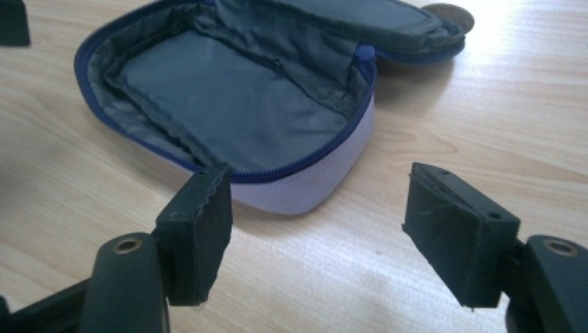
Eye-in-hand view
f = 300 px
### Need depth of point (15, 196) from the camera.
Depth: 0.21 m.

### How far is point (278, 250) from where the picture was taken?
Roughly 0.17 m from the viewpoint.

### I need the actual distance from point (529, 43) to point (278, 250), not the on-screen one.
Best guess: 0.24 m.

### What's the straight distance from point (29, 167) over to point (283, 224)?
Around 0.20 m.

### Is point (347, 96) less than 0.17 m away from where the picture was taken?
No.

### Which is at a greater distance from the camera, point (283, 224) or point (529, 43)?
I'd go with point (529, 43).

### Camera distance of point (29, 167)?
It's about 0.22 m away.

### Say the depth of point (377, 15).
Around 0.20 m.

